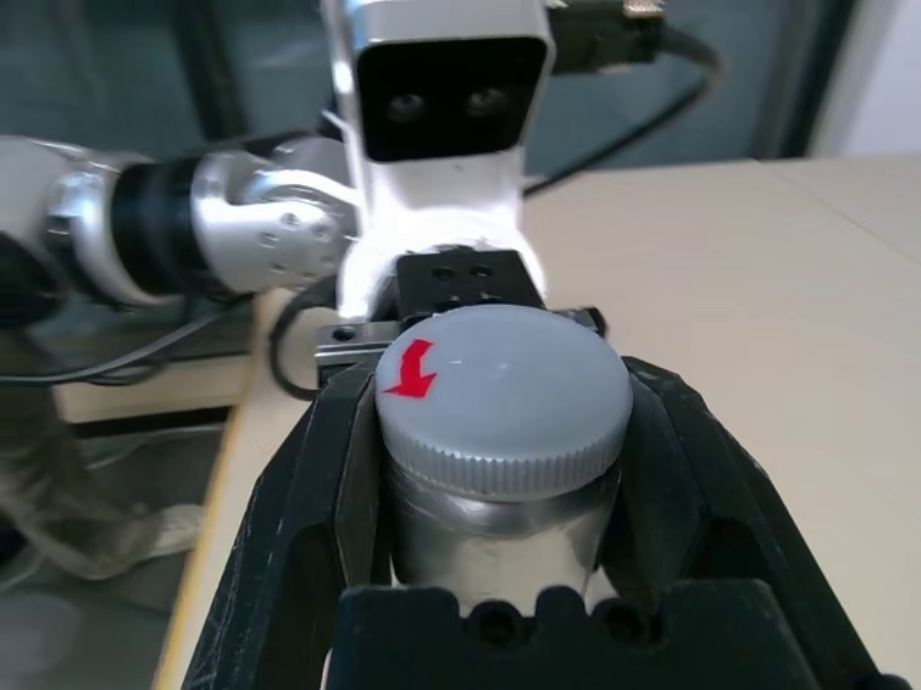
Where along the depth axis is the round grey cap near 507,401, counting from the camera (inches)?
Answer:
4.3 in.
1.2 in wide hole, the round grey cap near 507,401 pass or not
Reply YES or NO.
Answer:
NO.
